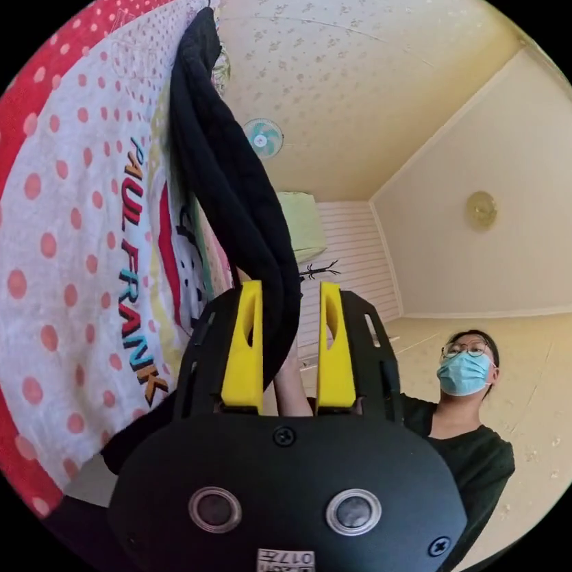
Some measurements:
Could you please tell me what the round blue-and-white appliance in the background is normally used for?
Cooling or moving air
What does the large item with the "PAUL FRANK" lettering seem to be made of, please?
Fabric
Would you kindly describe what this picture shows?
A black gripper with yellow fingers is beside a dark piece of fabric and a polka-dot printed cloth, while a person in glasses and a face mask stands at the right of the room.
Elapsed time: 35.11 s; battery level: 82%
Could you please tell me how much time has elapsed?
The elapsed time is 35.11 seconds.
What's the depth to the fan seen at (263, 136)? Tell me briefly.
Somewhere near 1.16 m.
